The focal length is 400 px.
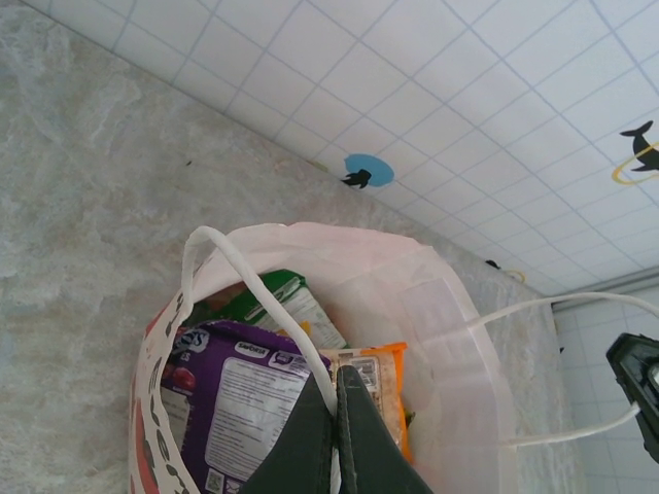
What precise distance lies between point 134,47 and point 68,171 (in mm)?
195

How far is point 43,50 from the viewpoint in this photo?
42.7 cm

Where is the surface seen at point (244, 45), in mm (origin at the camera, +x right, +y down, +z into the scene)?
(-100, -242, 478)

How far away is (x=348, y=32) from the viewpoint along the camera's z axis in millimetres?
454

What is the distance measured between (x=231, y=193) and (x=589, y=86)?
0.46 m

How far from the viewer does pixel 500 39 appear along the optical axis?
0.45 m

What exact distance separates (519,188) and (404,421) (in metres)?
0.51

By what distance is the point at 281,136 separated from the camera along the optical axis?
59.9cm

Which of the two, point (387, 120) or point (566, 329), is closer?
point (387, 120)

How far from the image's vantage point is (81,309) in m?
0.36

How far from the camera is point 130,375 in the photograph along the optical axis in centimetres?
36.4

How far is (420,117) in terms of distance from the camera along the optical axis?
0.55 meters

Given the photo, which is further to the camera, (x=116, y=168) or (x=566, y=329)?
(x=566, y=329)

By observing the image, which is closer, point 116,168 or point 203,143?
point 116,168

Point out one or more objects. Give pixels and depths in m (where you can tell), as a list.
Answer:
- orange packet (386, 380): 0.271 m
- green packet (279, 295)
- purple packet (243, 397): 0.232 m

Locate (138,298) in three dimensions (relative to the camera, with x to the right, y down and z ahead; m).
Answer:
(-0.186, 0.049, 0.393)

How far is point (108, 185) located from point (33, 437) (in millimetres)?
237

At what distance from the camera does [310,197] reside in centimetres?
58.7
